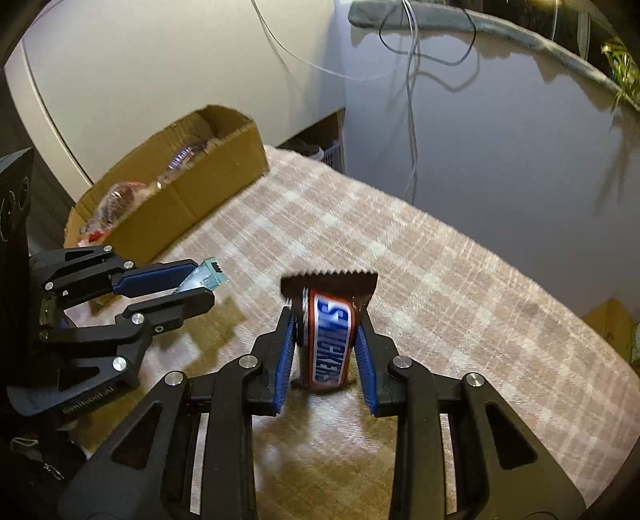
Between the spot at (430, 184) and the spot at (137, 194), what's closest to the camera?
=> The spot at (137, 194), by the look of it.
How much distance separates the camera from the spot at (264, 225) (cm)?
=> Maybe 21.6 cm.
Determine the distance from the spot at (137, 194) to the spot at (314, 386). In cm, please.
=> I get 24.5 cm.
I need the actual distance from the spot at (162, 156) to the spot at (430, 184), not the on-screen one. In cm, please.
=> Close to 62.4 cm.
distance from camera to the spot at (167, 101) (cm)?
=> Close to 28.8 cm.
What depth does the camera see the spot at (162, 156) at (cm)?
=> Depth: 28.9 cm.
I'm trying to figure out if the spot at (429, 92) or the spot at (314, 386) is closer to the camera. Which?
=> Should be the spot at (314, 386).
